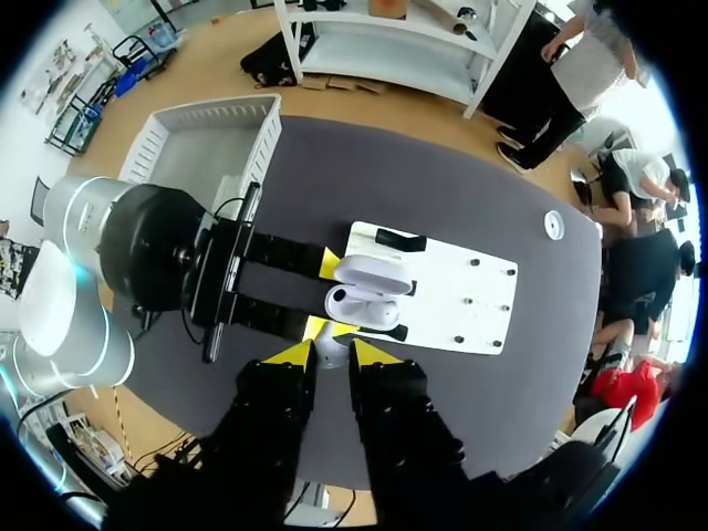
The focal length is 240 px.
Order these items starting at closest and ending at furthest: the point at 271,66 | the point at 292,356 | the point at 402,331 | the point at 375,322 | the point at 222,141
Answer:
the point at 292,356 < the point at 375,322 < the point at 402,331 < the point at 222,141 < the point at 271,66

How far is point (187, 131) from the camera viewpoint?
15.06 inches

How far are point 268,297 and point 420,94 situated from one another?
154.6cm

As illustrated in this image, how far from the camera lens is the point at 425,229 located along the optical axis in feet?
1.115

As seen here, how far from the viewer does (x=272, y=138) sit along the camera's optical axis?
34.3cm

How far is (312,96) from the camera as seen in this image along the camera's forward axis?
1207 mm

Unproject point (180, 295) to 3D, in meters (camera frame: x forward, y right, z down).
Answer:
(0.118, -0.098, 0.023)

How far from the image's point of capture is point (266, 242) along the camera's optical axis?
154mm

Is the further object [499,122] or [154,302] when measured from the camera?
[499,122]

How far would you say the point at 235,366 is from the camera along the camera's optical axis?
1.058 feet

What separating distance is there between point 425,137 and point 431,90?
339mm

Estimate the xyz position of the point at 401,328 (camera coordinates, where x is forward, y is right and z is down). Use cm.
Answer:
(28.6, 7.8, 9.0)

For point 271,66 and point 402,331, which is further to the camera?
point 271,66

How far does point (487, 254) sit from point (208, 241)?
14.73 inches

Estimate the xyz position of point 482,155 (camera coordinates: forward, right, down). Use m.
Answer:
(1.125, 0.860, -0.623)

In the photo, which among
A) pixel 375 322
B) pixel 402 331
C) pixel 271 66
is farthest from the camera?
pixel 271 66

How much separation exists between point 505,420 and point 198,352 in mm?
592

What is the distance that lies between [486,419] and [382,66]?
1.666 meters

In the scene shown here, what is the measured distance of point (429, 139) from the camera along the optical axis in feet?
3.744

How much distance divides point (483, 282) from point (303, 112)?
1340mm

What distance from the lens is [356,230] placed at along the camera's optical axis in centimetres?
33.5

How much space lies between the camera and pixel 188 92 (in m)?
1.293

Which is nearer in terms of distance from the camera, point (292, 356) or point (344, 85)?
point (292, 356)
